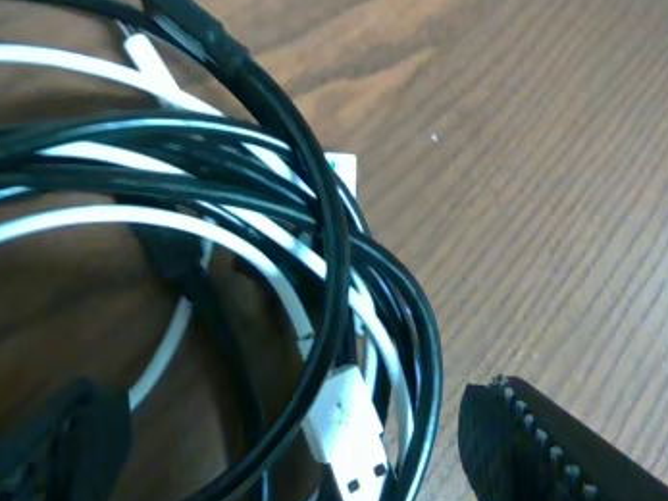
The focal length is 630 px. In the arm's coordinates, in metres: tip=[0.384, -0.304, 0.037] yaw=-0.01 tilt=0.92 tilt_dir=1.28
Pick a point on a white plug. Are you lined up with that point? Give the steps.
White plug: pixel (349, 444)
Spot straight below the gripper: (225, 428)
Offset right in the picture: about 0.017 m
Offset up in the picture: about -0.003 m
Picture right, in the arm's axes = (cos(yaw), sin(yaw)) = (cos(-0.01), sin(-0.01)) = (1.000, -0.010)
Picture up, in the arm's axes = (-sin(yaw), cos(yaw)) = (0.010, 1.000)
Move = offset right * picture right + offset up * picture up = 0.017 * (1.000, -0.010) + (-0.003) * (0.010, 1.000) = (0.017, -0.003) m
New position = tip + move = (0.384, -0.304) + (0.017, -0.003) = (0.401, -0.307) m
Length of the move = sqrt(0.017^2 + (-0.003)^2) = 0.017 m
Lined up (within 0.02 m)? 0.017 < 0.02, so yes
